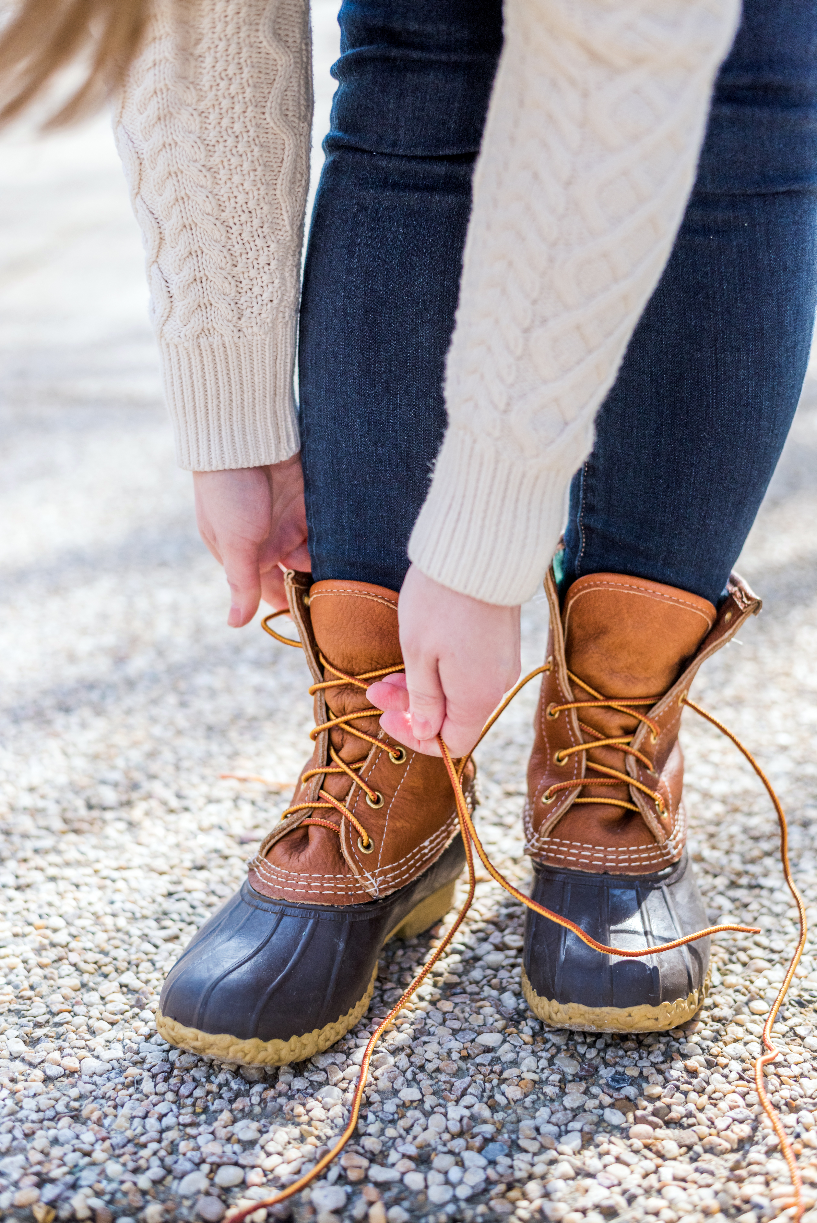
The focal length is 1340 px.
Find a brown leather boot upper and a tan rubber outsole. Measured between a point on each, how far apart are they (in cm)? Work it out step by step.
Brown leather boot upper: pixel (384, 765), depth ≈ 76.8 cm
Tan rubber outsole: pixel (318, 1034), depth ≈ 71.9 cm
Offset across the image ≈ 14.3 cm
Depth offset = 76.8 − 71.9 = 4.9 cm
Distance = √(offset across the image² + depth offset²) = √(14.3² + 4.9²) = 15.1 cm
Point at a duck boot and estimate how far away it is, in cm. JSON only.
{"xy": [326, 859], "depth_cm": 75.1}
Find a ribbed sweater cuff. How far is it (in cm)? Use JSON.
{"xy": [489, 521], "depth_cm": 62.1}
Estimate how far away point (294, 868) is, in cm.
75.0
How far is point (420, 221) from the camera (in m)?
0.729
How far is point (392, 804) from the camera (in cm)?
77.2
